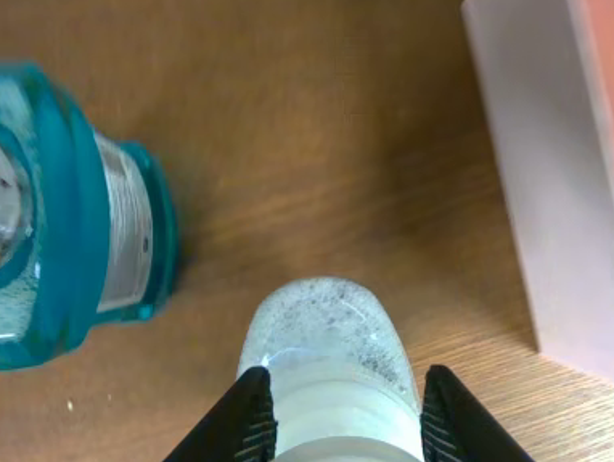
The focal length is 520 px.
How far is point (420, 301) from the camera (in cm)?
26.0
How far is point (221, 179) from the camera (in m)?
0.256
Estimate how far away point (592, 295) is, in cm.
20.2
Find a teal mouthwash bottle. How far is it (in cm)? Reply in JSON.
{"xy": [7, 210], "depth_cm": 10.3}
